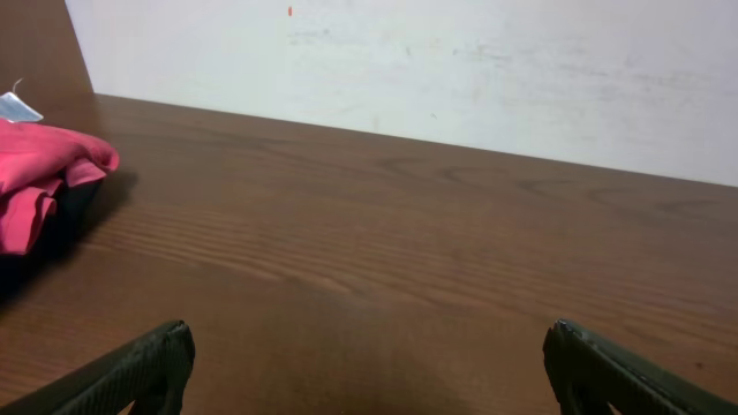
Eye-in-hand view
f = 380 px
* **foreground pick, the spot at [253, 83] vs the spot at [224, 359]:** The spot at [224, 359]
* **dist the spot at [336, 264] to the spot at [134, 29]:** 0.517 m
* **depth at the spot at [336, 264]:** 0.354 m
